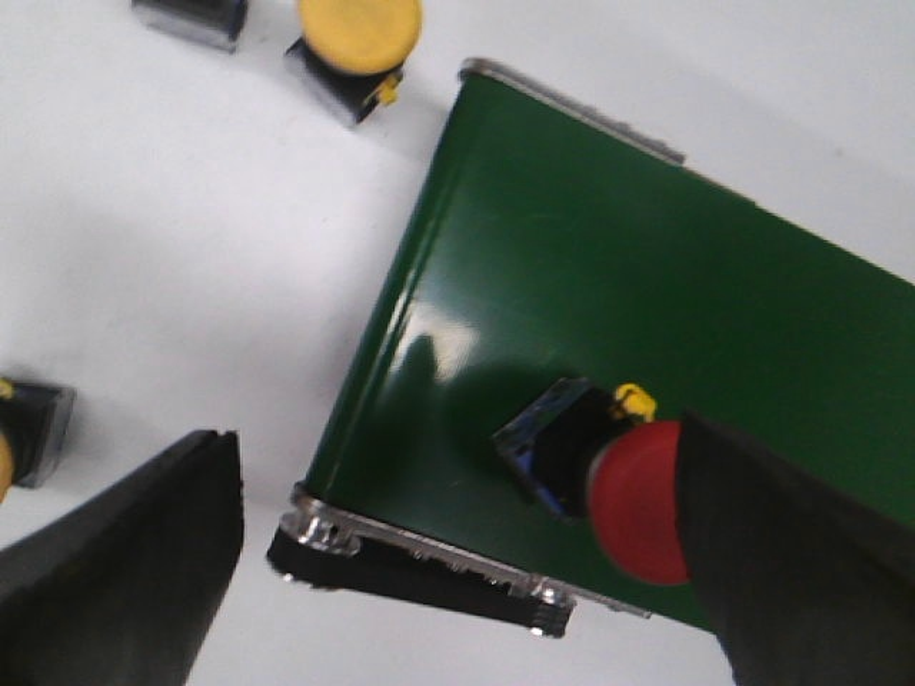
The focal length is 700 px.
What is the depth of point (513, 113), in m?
0.23
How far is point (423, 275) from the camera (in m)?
0.23
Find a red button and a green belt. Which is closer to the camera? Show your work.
Red button: pixel (629, 479), depth ≈ 15.9 cm
Green belt: pixel (629, 273), depth ≈ 24.0 cm
Depths: 15.9 < 24.0
Answer: red button
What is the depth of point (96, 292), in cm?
26.7
